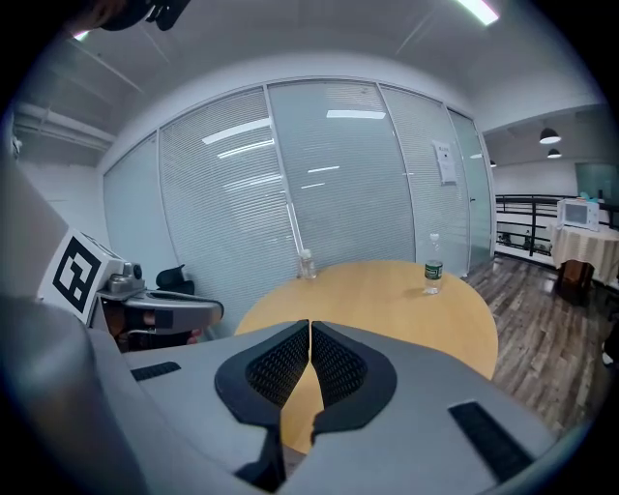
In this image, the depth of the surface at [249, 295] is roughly 109.6 centimeters.
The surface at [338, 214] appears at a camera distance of 107.6 centimeters.
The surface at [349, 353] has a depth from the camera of 6.1 centimeters.
